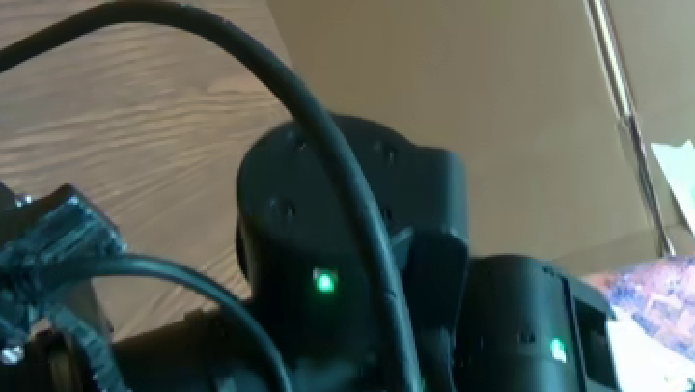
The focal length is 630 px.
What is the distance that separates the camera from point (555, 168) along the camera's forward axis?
2.955 feet

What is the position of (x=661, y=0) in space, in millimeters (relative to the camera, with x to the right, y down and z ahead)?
(412, -257, 799)

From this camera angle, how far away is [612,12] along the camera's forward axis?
32.35 inches

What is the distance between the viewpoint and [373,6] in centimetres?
92.0

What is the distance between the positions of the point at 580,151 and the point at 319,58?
408mm

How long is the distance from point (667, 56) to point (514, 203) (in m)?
0.29

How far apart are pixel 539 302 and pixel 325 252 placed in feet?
0.36

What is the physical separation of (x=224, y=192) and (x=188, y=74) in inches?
5.29

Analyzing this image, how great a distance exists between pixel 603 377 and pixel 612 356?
1.6cm

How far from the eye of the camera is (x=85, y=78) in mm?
580

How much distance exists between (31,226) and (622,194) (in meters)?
0.85

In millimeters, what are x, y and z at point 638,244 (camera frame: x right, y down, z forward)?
(435, 71, 893)

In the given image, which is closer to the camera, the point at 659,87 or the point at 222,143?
the point at 222,143

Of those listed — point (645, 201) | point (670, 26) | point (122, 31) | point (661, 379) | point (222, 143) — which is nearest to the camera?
point (661, 379)

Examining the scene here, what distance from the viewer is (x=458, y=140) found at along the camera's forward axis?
0.93 meters

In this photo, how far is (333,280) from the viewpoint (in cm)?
18.3

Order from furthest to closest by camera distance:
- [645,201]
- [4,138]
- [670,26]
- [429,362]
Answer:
[645,201] → [670,26] → [4,138] → [429,362]

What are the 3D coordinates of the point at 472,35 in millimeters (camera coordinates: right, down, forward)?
(177, -224, 887)

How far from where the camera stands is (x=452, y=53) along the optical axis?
2.960 ft

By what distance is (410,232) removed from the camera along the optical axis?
18.1 cm

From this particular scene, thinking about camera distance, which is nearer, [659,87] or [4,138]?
[4,138]

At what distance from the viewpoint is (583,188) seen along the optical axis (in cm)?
89.6

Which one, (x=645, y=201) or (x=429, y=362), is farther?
(x=645, y=201)
